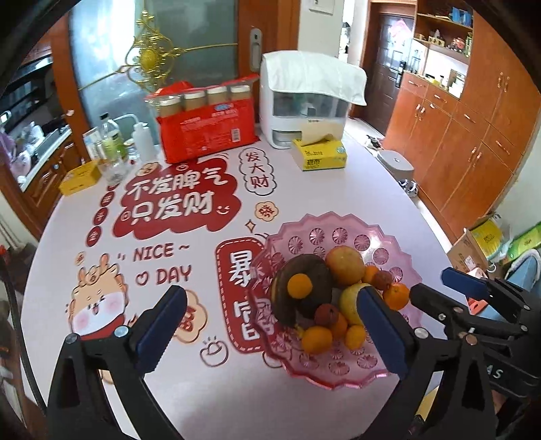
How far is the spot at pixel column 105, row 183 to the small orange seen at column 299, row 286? I'd say 661 millimetres.
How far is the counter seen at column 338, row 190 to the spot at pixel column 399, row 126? I'd say 1882 millimetres.
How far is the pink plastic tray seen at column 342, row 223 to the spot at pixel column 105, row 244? I'd say 508 millimetres.
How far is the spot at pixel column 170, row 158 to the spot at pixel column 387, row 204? I'd say 611 millimetres.
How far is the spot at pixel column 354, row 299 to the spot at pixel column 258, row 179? I'd say 362 millimetres.
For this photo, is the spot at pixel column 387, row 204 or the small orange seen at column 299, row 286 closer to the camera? The small orange seen at column 299, row 286, I think.
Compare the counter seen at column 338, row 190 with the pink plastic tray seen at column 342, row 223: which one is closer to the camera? Looks like the pink plastic tray.
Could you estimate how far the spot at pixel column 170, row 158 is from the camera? The depth is 530 millimetres.
